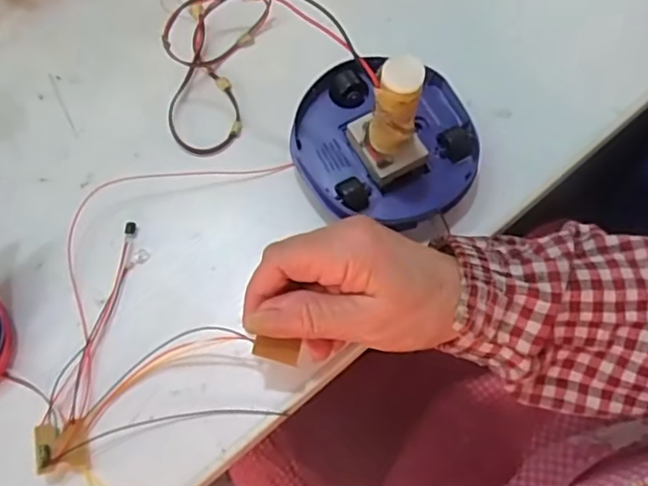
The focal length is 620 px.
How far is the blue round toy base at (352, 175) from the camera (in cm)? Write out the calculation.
Edge pixels: (290, 144), (479, 144)
Actual size ≈ 11.6 cm
Size in the image = 479 - 290 = 189 px
Depth = focal length × actual size / size in the image = 620 × 11.6 / 189 = 38.1 cm
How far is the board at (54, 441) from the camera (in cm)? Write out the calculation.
Edge pixels: (49, 420), (49, 472)
Actual size ≈ 2.7 cm
Size in the image = 472 - 420 = 52 px
Depth = focal length × actual size / size in the image = 620 × 2.7 / 52 = 32.2 cm
